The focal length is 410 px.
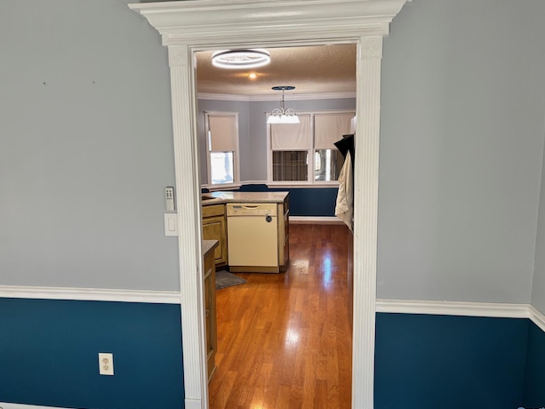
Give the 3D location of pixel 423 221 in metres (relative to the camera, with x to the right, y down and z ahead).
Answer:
(0.70, 0.08, 1.91)

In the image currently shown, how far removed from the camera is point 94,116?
6.74 feet

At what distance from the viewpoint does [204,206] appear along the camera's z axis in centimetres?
471

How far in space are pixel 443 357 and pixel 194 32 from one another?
1.93m

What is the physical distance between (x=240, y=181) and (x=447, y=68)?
656cm

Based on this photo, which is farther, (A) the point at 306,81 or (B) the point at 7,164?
(A) the point at 306,81

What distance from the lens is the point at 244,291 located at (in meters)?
4.38

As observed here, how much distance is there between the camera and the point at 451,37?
178 centimetres

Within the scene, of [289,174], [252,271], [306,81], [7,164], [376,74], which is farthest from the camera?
[289,174]

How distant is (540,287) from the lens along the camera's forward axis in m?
1.79

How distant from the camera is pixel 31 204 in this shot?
2175 mm

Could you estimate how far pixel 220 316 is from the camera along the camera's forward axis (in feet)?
12.3

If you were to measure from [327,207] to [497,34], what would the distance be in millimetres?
6489

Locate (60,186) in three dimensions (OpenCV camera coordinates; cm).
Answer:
(-109, -9, 213)

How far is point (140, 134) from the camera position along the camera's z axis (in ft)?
6.66

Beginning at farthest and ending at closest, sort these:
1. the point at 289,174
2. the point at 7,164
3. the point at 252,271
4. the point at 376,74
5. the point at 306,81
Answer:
the point at 289,174 → the point at 306,81 → the point at 252,271 → the point at 7,164 → the point at 376,74

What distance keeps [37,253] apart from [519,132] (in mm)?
2426

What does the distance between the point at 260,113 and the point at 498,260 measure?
6701 millimetres

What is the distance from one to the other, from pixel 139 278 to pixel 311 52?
330 cm

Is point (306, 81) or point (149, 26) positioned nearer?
point (149, 26)

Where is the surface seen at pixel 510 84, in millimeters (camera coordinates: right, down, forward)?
(1013, -512, 1774)

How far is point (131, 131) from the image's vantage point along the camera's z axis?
204cm

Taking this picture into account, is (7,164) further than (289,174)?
No
